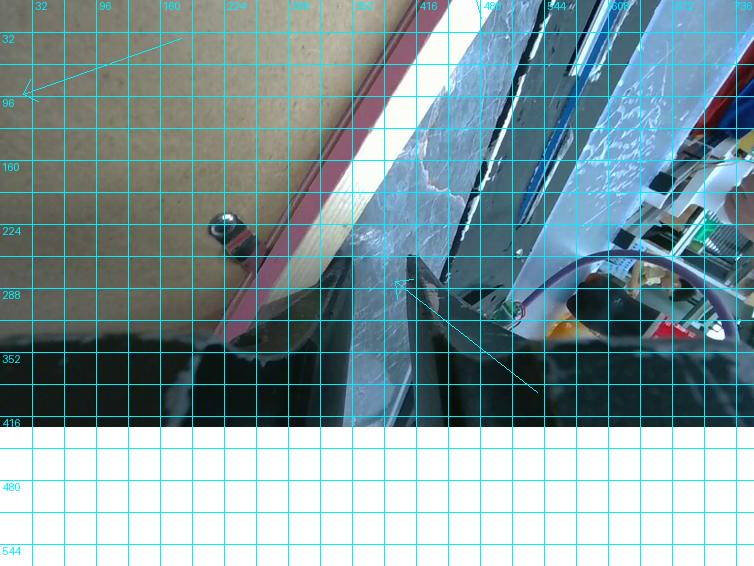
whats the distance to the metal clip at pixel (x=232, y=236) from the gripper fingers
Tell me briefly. It measures 6.0 cm.
